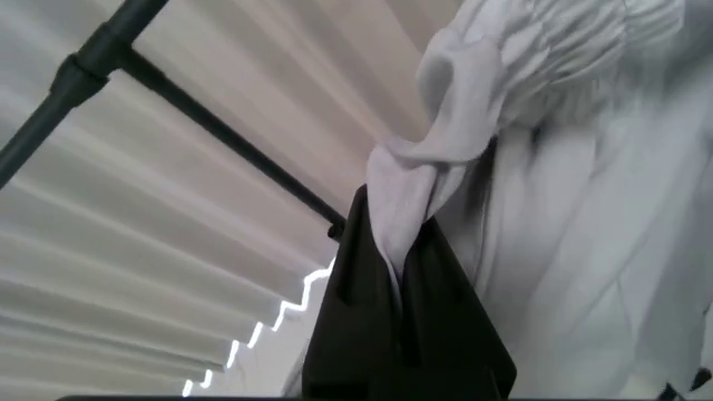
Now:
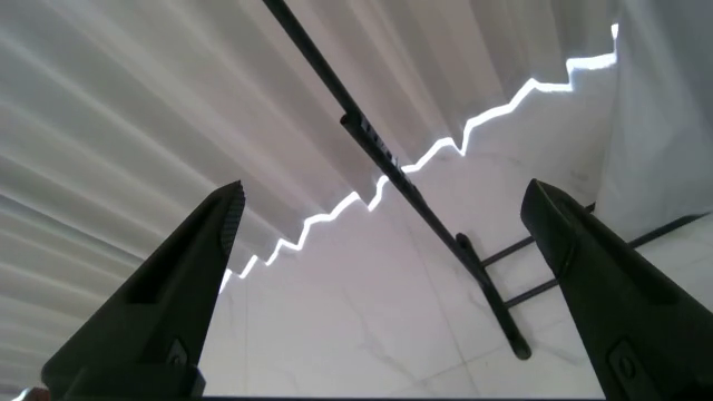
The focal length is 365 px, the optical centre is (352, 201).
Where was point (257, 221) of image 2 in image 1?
[256, 289]
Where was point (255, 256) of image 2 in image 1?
[260, 323]
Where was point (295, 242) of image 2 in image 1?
[299, 302]
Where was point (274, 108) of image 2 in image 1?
[259, 185]
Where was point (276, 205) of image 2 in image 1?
[274, 271]
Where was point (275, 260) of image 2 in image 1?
[281, 324]
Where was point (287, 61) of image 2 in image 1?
[265, 141]
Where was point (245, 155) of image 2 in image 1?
[237, 231]
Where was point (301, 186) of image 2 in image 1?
[295, 249]
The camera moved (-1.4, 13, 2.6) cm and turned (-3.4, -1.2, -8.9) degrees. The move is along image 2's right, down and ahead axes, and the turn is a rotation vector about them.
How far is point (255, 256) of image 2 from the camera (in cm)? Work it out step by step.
In image 1: (260, 323)
Lens distortion: small
Without the rotation = (260, 323) rotated by (3.4, 1.2, 8.9) degrees = (254, 284)
Shift in y = 284 − 256 = 28 px
Pixels from centre = 284 − 201 = 83 px
Depth = (focal length × move down − pixels from centre × move ahead) ÷ shift = (365 × 13 − 83 × 2.6) ÷ 28 = (4745 − 215.8) ÷ 28 = 4529.2 ÷ 28 = 161.8 cm
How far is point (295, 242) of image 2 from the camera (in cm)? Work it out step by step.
In image 1: (299, 302)
Lens distortion: small
Without the rotation = (299, 302) rotated by (3.4, 1.2, 8.9) degrees = (294, 270)
Shift in y = 270 − 242 = 28 px
Pixels from centre = 270 − 201 = 69 px
Depth = (focal length × move down − pixels from centre × move ahead) ÷ shift = (365 × 13 − 69 × 2.6) ÷ 28 = (4745 − 179.4) ÷ 28 = 4565.6 ÷ 28 = 163.1 cm
